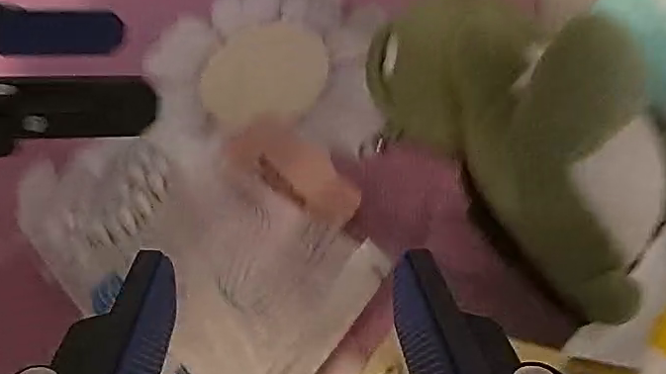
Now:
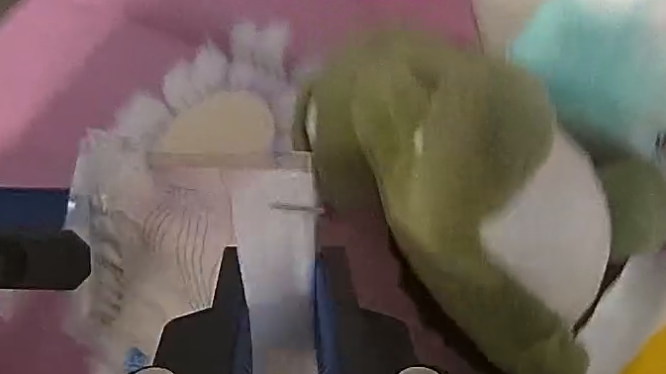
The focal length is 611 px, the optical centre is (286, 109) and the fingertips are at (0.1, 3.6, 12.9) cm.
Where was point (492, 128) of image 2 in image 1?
[596, 81]
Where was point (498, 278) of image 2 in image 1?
[578, 215]
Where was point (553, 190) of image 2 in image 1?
[630, 145]
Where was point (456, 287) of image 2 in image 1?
[533, 220]
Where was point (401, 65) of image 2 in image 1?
[499, 16]
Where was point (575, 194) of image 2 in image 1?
[645, 152]
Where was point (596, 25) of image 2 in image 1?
[658, 10]
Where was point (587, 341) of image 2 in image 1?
[639, 283]
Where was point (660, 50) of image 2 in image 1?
out of view
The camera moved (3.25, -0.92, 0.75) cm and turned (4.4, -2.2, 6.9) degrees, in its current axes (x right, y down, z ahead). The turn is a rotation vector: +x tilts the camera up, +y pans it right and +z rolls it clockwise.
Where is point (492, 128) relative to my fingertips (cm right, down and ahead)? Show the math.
Same point in image 1: (596, 81)
Lens distortion: too large to triangulate
Depth ≈ 11.0 cm
Right of the camera ≈ 3.9 cm
Down from the camera ≈ 0.4 cm
Offset = (right, down, depth) - fingertips = (3.9, 0.4, 11.0) - (0.1, 3.6, 12.9) = (3.8, -3.2, -1.9) cm
Would the fingertips close on that exact spot? no
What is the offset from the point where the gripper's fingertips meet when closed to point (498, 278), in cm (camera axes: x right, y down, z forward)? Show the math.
Same point in image 1: (578, 215)
Lens distortion: too large to triangulate
Depth ≈ 11.7 cm
Right of the camera ≈ 4.4 cm
Down from the camera ≈ 3.5 cm
Offset = (right, down, depth) - fingertips = (4.4, 3.5, 11.7) - (0.1, 3.6, 12.9) = (4.3, -0.1, -1.2) cm
Would the fingertips close on that exact spot? maybe
